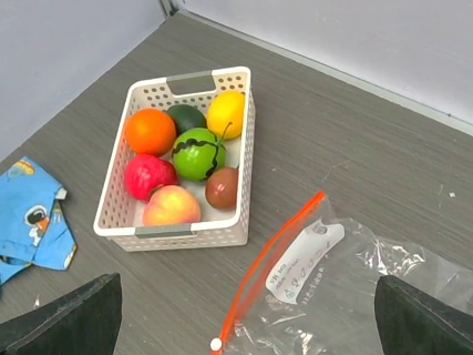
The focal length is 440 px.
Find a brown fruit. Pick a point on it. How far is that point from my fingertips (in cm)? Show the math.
Where the fingertips would meet: at (246, 283), depth ≈ 14.9 cm
Brown fruit: at (220, 190), depth ≈ 62.4 cm
Forward = object depth - fingertip depth = 62.4 - 14.9 = 47.5 cm
Right of the fingertips ≈ -4.4 cm
Down from the fingertips ≈ -7.6 cm
Distance = √(forward² + right² + down²) = √(47.5² + (-4.4)² + (-7.6)²) = 48.3 cm
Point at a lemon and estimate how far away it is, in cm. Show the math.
Location: (226, 112)
Edge pixels: (225, 91), (225, 139)
Apparent size = 139 - 91 = 48 px
Physical size ≈ 7.7 cm
Distance from the camera = focal length · physical size / apparent size = 440 · 7.7 / 48 = 70.6 cm
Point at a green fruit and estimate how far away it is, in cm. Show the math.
Location: (198, 151)
Edge pixels: (182, 133), (211, 174)
Apparent size = √((211 - 182)² + (174 - 133)²) = 50 px
Physical size ≈ 7.4 cm
Distance from the camera = focal length · physical size / apparent size = 440 · 7.4 / 50 = 65.1 cm
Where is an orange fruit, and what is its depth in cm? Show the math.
Location: (150, 129)
Edge pixels: (124, 128), (175, 134)
Apparent size = √((175 - 124)² + (134 - 128)²) = 51 px
Physical size ≈ 7.9 cm
Distance from the camera = focal length · physical size / apparent size = 440 · 7.9 / 51 = 68.2 cm
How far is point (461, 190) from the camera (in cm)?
60.1
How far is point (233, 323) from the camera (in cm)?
56.9
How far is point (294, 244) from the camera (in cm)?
55.4
